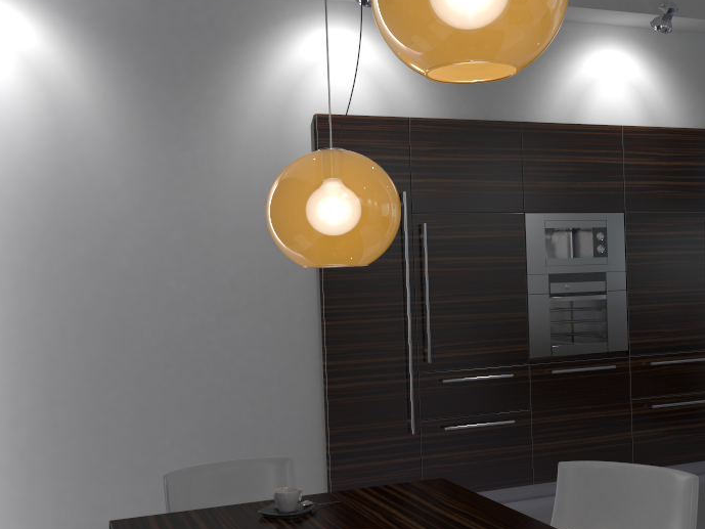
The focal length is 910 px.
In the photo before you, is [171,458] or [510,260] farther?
[510,260]

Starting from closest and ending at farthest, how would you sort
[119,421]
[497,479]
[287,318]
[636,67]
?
[119,421] < [287,318] < [497,479] < [636,67]

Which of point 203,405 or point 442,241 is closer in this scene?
point 203,405

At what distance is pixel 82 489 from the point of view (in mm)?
5030

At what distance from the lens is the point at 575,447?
6.01m

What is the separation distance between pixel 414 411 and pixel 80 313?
2069 mm

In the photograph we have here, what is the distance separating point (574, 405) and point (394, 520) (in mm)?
3666

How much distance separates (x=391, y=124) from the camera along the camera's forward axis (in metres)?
5.64

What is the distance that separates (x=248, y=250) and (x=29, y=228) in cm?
119

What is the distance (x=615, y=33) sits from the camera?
20.6 feet

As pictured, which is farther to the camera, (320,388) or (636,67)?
(636,67)

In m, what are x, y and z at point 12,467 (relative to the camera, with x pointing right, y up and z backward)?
(-1.81, -1.08, -4.92)

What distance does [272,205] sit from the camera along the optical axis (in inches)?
91.8

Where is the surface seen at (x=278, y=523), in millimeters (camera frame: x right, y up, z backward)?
(-216, -762, -2660)

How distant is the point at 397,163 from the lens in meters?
5.64

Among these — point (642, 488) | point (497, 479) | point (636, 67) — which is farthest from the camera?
point (636, 67)

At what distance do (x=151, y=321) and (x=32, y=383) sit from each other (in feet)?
2.31

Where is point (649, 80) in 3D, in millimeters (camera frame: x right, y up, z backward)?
(2101, 1304, -6369)

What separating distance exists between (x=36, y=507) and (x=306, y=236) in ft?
11.2

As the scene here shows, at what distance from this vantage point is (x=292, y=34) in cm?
551

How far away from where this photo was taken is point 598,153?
20.1 ft

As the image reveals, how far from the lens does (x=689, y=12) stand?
6133 mm

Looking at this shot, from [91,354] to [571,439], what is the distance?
3128mm
